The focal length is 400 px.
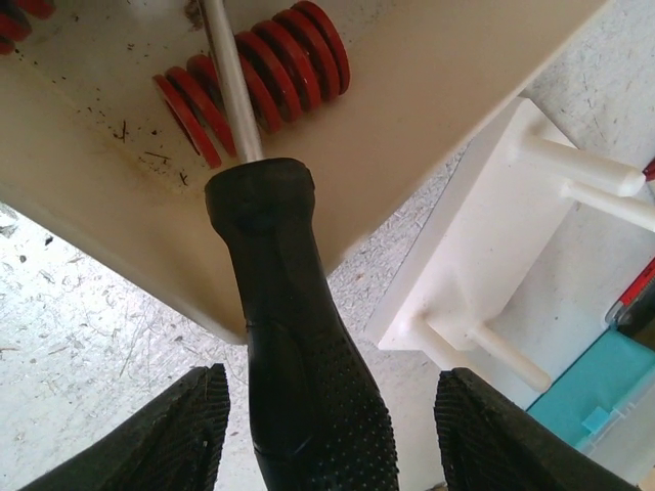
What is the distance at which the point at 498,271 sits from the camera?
27.2cm

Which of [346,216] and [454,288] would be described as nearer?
[346,216]

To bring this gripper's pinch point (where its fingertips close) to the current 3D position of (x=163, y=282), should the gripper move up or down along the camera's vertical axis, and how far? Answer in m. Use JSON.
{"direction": "up", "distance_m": 0.027}

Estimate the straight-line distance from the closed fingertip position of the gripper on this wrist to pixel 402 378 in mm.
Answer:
229

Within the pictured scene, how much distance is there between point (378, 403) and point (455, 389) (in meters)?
0.016

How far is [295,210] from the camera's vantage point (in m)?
0.082

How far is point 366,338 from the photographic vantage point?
9.97 inches

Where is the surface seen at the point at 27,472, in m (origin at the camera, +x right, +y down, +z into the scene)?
(-0.131, 0.094, 0.169)

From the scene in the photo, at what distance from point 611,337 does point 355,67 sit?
1.935 ft

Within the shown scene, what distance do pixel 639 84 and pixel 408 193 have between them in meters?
0.281

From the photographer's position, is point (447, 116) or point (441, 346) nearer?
point (447, 116)

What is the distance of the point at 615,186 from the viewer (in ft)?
0.571

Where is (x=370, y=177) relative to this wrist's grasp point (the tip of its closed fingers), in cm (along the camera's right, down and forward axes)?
(1.0, -5.4, 1.7)

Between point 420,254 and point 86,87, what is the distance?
174 millimetres

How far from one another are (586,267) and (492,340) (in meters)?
0.192

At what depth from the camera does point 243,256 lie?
0.082 meters

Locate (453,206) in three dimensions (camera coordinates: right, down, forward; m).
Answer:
(0.066, -0.024, 0.218)

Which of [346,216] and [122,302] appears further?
[122,302]

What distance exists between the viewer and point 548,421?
1.724 feet

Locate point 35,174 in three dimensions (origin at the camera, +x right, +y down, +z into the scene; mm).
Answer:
(-50, -13, 66)

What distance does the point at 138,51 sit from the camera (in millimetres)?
115

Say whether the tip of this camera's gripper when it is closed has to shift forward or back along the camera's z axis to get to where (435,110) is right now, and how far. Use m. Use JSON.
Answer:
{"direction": "forward", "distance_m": 0.023}

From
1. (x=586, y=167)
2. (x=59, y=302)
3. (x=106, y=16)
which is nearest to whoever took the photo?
(x=106, y=16)

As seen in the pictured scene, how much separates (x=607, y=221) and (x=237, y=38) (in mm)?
386

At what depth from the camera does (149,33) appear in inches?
4.49

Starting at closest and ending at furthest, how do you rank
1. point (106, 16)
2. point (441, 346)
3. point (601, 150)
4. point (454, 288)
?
point (106, 16) → point (441, 346) → point (454, 288) → point (601, 150)

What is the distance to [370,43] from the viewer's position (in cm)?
14.3
